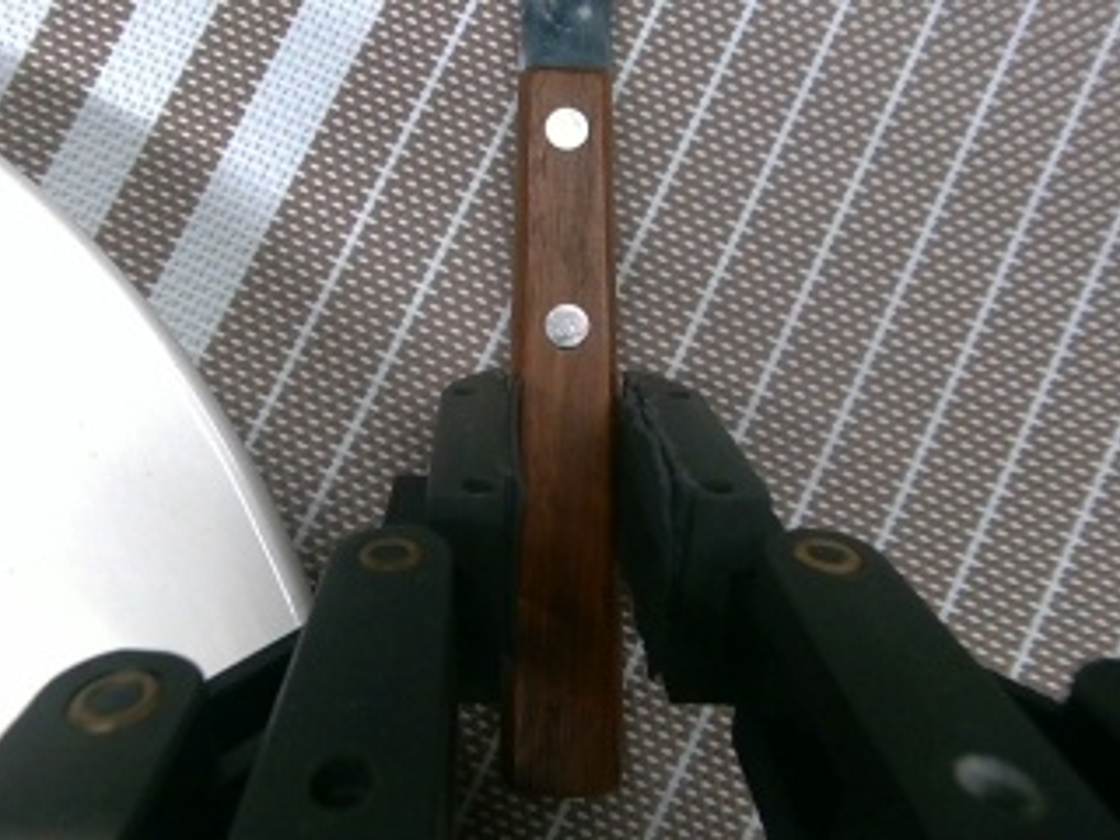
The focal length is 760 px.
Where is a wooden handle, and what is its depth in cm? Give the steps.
Position in the image: (561, 698)
Edge pixels: (563, 71), (563, 792)
Size in pixels = 792 - 71 = 721 px
Physical size ~ 8.7 cm
Depth = focal length * physical size / size in pixels = 760 * 8.7 / 721 = 9.2 cm
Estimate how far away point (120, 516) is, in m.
0.08
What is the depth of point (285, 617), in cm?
7.1
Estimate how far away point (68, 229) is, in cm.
7.7
